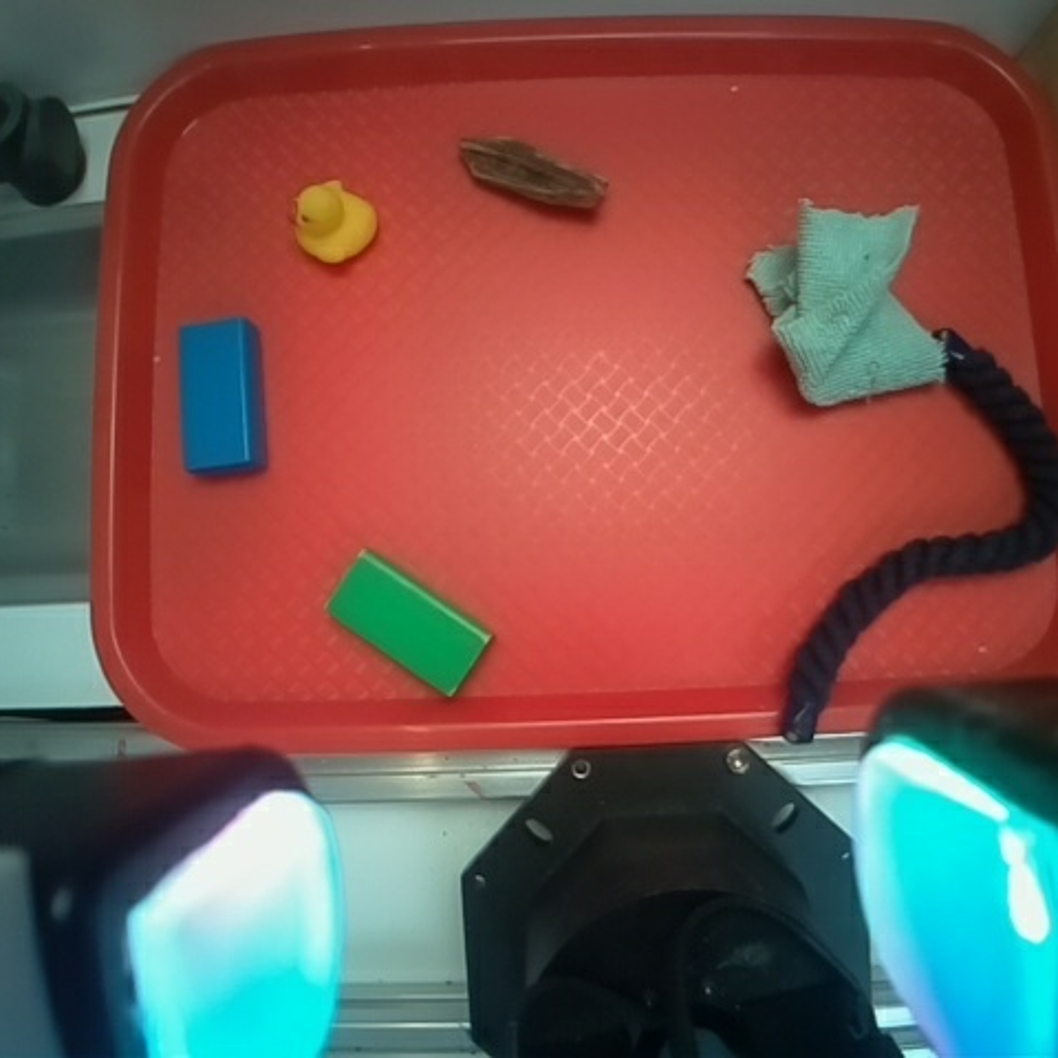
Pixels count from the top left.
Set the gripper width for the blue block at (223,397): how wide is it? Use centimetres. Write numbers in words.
Three centimetres
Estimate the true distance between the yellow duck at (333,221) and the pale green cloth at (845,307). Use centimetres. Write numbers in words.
Twenty-one centimetres
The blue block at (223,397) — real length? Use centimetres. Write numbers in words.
Six centimetres
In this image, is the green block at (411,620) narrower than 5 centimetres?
Yes
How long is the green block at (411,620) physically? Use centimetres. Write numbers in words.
Six centimetres
